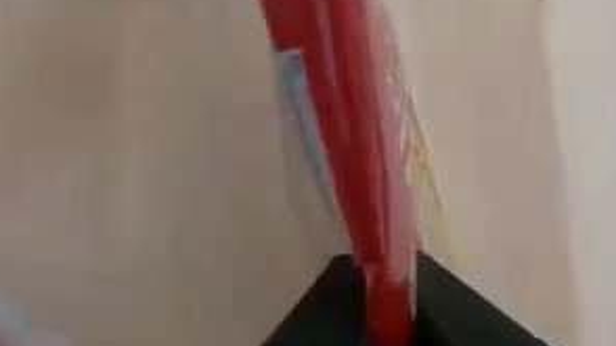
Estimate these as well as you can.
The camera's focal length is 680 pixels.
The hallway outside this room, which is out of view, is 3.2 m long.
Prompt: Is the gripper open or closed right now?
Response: It looks closed on the red item.

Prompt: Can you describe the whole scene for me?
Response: A glossy red item, possibly some kind of packaging, runs down from the top of the view to the dark gripper jaws at the bottom. Light blue and yellowish edges show beside the red. The background is a soft, out-of-focus beige, and the whole image is quite blurry.

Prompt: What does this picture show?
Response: It shows a blurry close-up of a shiny red item, with bits of blue and yellow along its sides, at the dark jaws of a gripper against a pale beige background.

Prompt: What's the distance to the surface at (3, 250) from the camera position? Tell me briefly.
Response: Depth: 18.3 centimeters.

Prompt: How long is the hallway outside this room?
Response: 3.2 m

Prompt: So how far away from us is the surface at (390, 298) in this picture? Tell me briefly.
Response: I'd say 8.9 centimeters.

